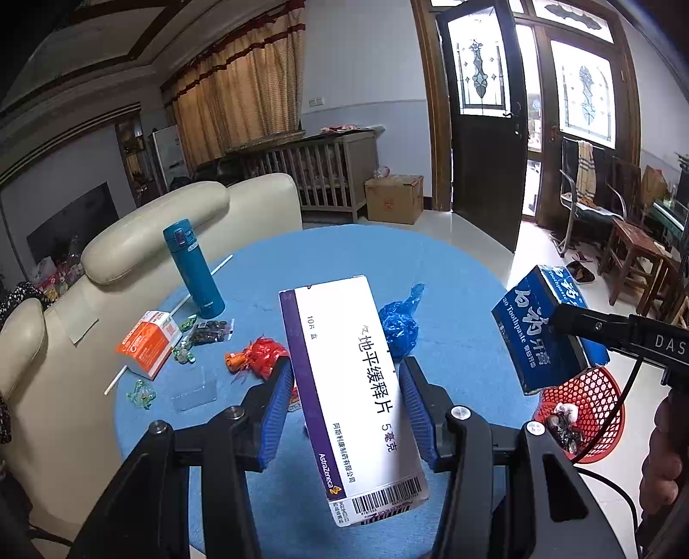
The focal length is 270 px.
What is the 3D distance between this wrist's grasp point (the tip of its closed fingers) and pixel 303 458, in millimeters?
245

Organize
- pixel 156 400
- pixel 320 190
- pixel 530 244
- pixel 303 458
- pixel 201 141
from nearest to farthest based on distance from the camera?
1. pixel 303 458
2. pixel 156 400
3. pixel 530 244
4. pixel 320 190
5. pixel 201 141

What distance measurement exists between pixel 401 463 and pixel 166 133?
495.0 cm

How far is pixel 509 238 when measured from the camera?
1738 millimetres

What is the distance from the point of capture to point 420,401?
0.284 feet

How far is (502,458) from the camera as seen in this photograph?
0.201ft

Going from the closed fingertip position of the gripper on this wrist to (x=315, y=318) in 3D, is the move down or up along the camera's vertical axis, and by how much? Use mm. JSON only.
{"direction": "up", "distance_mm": 23}

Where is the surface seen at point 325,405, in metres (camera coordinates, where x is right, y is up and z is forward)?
(-0.007, -0.046, 0.103)

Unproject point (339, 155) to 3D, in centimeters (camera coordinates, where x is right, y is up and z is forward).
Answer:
(-3.5, 114.0, 195.6)

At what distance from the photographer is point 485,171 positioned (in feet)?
5.835

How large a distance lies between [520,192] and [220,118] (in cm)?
370.8

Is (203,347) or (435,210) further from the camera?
(435,210)

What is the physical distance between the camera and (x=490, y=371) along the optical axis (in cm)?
34.8

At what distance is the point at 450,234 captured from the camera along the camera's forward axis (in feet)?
6.811

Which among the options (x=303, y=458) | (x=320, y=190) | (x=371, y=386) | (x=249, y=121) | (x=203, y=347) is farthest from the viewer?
(x=249, y=121)

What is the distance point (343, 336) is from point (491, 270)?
5.922ft

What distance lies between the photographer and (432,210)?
8.315ft

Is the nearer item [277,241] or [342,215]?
[277,241]

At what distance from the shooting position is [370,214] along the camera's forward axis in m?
2.404

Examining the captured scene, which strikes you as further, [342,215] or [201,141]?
[201,141]

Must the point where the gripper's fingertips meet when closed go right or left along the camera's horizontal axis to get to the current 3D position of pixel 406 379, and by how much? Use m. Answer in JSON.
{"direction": "right", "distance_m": 0.027}

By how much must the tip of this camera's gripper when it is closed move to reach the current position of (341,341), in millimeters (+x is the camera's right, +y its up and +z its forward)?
(-1, 14, -15)

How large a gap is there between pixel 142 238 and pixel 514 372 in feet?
2.945

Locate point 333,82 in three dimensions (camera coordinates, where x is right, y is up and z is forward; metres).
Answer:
(-0.112, 2.223, 2.105)

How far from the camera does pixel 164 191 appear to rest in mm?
3447

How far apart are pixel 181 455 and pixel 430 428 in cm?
8.0

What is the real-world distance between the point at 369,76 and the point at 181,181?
3.125 metres
